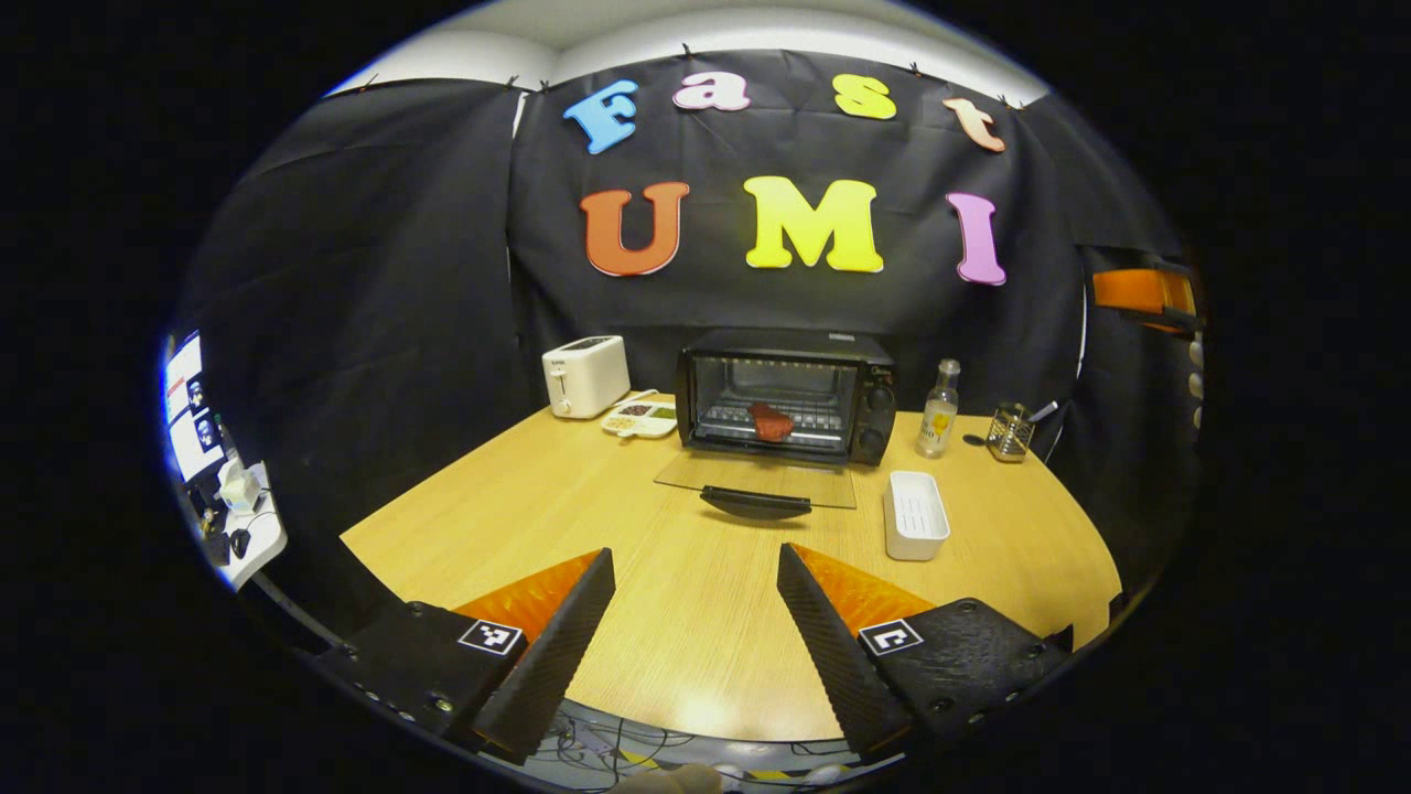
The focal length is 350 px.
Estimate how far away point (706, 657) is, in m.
0.24
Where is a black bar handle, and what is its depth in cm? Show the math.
Position in the image: (757, 503)
Edges: (700, 498), (809, 512)
Size in the image = sqrt((809 - 700)**2 + (512 - 498)**2) = 110 px
Physical size ~ 13.7 cm
Depth = focal length * physical size / size in the image = 350 * 13.7 / 110 = 43.6 cm
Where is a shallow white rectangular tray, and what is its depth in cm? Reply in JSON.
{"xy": [917, 516], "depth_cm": 37.6}
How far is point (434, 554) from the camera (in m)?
0.33
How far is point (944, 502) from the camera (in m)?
0.41
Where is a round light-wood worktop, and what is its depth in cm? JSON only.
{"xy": [617, 518], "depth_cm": 43.6}
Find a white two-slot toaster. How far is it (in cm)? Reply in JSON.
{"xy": [584, 374], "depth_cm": 69.1}
